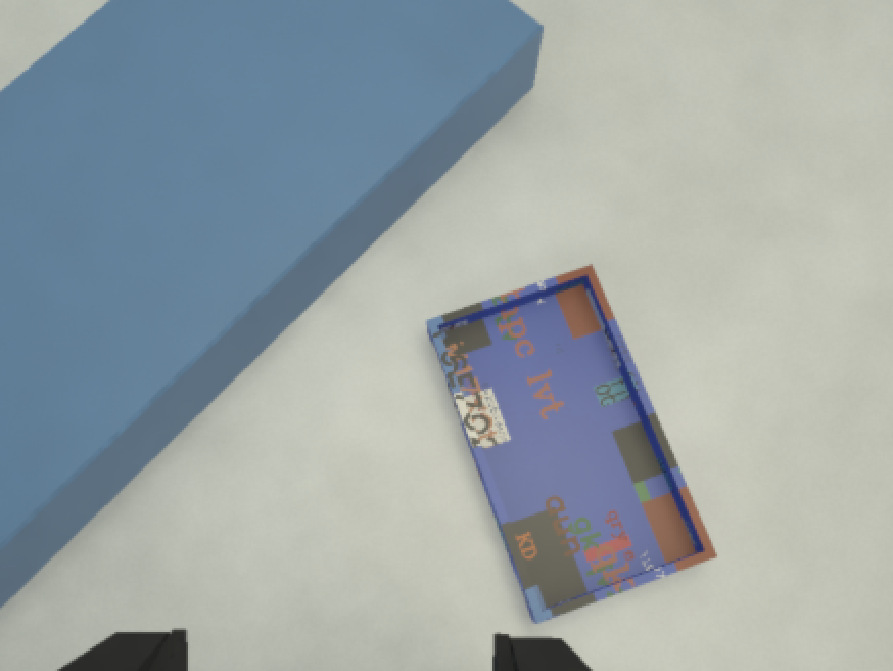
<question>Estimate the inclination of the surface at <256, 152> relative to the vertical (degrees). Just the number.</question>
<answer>90</answer>
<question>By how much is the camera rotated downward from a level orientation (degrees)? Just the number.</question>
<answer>74</answer>
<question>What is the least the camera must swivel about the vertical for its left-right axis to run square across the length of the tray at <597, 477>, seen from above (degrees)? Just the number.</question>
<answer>20</answer>
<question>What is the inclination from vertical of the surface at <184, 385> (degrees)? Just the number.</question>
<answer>1</answer>
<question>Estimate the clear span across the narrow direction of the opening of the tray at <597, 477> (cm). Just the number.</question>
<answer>4</answer>
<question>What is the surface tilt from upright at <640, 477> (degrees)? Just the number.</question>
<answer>90</answer>
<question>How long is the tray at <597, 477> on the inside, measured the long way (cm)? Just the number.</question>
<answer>7</answer>
